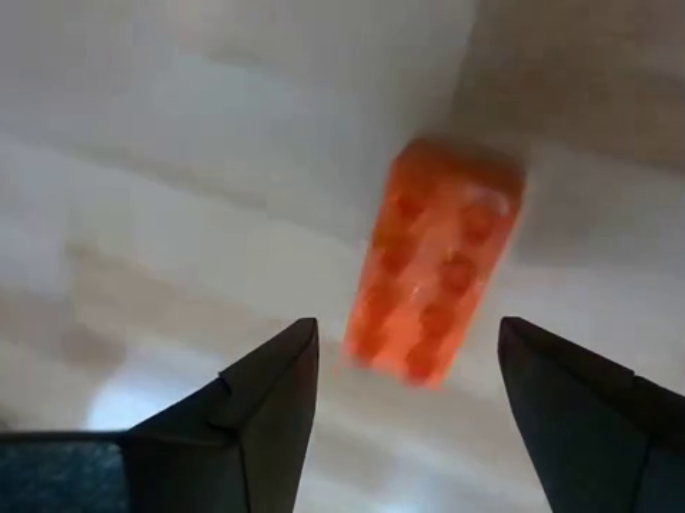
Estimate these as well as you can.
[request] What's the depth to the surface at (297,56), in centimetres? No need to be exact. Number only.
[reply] 12
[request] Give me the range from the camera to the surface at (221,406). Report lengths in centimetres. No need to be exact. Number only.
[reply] 7
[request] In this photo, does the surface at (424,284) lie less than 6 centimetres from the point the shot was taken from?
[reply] No
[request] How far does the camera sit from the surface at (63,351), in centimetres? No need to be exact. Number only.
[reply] 24
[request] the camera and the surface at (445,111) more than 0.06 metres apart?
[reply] Yes
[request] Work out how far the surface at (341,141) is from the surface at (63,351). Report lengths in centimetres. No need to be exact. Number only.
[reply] 20
